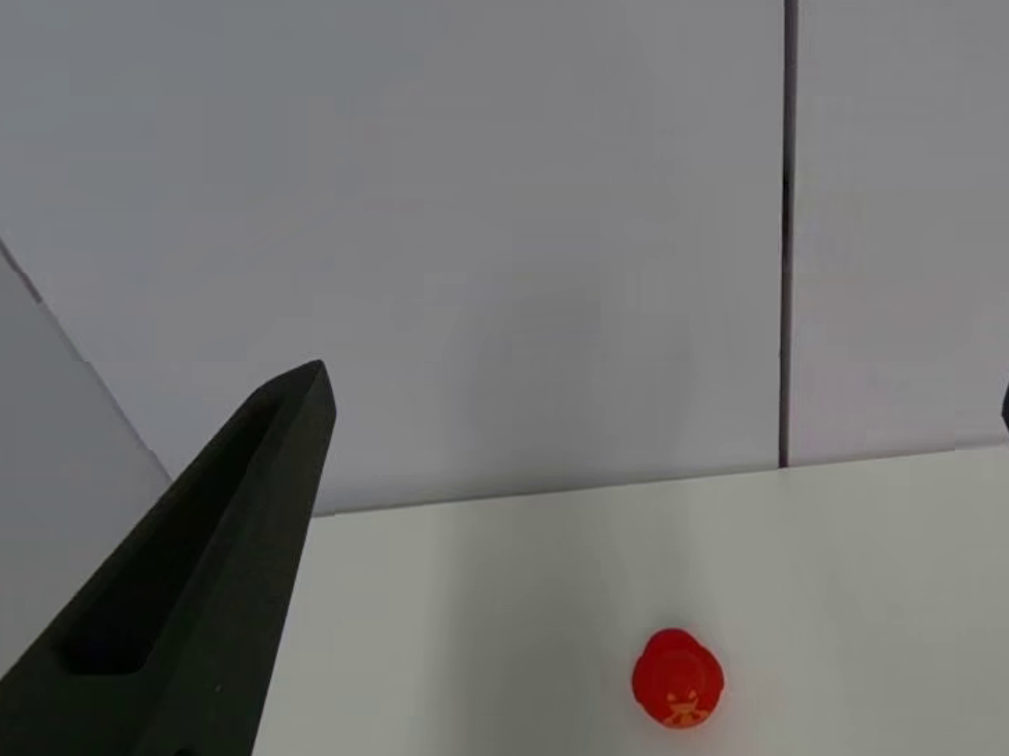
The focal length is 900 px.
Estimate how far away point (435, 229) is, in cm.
44.8
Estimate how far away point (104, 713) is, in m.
0.070
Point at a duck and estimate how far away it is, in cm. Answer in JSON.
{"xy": [678, 677], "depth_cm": 44.2}
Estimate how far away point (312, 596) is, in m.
0.556
